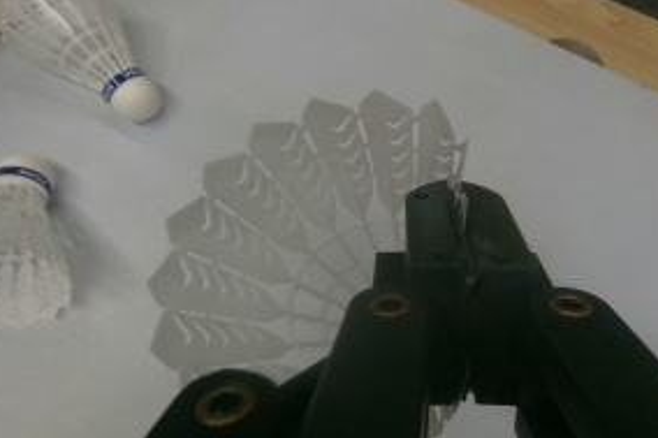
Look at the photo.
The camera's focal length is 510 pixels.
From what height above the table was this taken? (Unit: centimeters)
24.4 centimeters
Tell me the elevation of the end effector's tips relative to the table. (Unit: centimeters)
14.3 centimeters
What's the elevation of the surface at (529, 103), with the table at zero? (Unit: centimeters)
0.0 centimeters
